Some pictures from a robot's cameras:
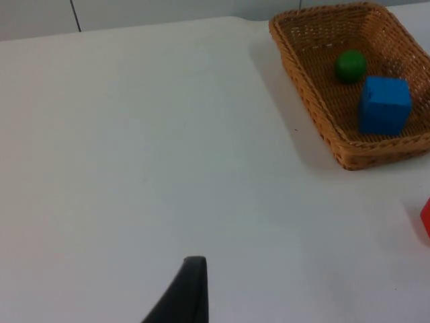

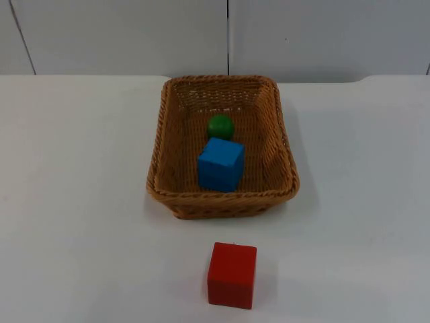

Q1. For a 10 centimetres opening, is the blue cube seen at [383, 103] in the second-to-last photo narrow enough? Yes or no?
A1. Yes

